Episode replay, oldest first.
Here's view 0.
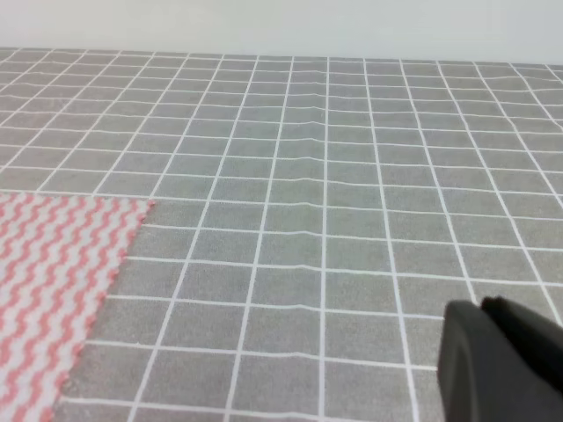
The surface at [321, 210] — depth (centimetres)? 41.9 cm
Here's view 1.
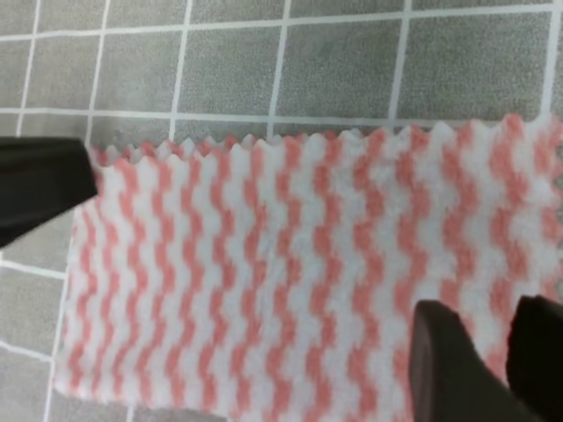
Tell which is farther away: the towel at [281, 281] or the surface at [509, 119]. the towel at [281, 281]
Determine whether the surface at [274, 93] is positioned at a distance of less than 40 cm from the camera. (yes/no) yes
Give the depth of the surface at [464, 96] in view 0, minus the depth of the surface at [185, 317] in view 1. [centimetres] 38.4 cm
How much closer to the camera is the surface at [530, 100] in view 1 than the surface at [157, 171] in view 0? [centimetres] 30.0 cm
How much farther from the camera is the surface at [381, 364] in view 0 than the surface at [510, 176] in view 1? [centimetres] 12.6 cm
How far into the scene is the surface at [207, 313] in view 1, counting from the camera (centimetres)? 21.3 cm
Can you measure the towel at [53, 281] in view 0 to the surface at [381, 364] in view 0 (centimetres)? 21.4 cm
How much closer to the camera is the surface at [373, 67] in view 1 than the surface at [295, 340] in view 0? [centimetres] 11.5 cm
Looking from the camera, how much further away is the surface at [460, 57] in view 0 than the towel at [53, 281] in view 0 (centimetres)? 33.2 cm
